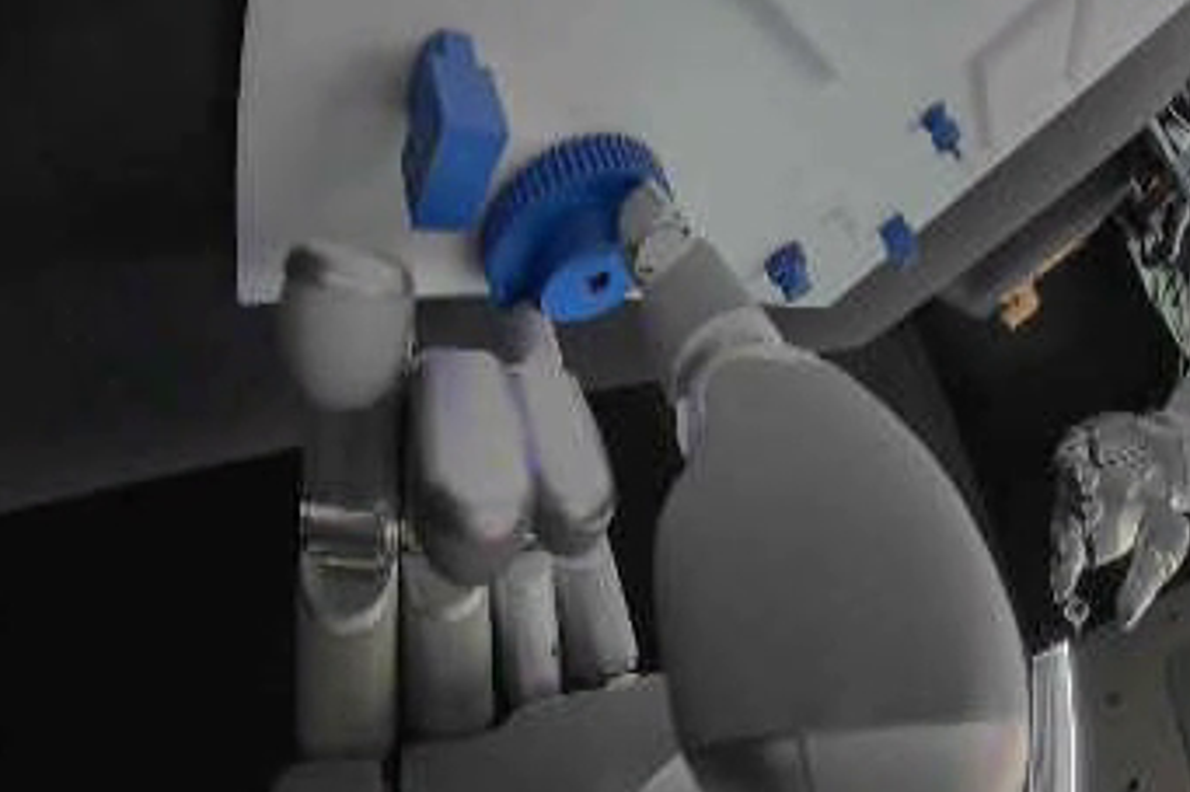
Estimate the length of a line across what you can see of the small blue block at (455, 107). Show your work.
Actual size ≈ 3.1 cm
Endpoints: (455, 33), (455, 232)
Size in pixels = 232 - 33 = 199 px
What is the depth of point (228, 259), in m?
0.093
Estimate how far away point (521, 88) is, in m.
0.093
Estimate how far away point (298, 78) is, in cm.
6.7
